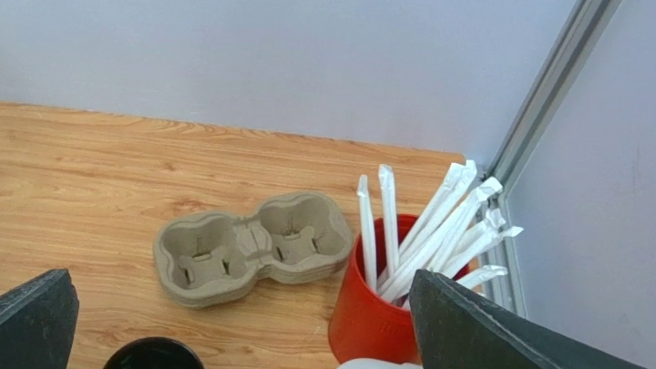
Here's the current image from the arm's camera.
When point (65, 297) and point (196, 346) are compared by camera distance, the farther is point (196, 346).
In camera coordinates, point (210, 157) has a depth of 78.7 centimeters.
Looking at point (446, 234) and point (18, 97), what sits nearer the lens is point (446, 234).
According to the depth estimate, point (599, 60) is 66.9 centimeters from the camera.
